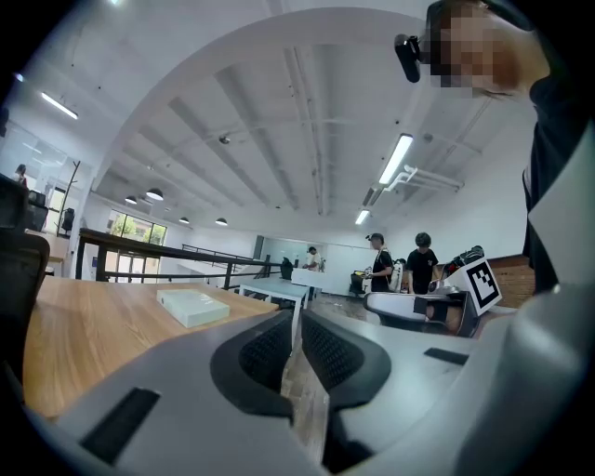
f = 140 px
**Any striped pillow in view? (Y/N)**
N

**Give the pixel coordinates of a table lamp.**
I can't tell, because I don't see any table lamp.

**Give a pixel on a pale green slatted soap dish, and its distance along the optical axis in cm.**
There isn't a pale green slatted soap dish in this view.

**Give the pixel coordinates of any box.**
(x=192, y=306)

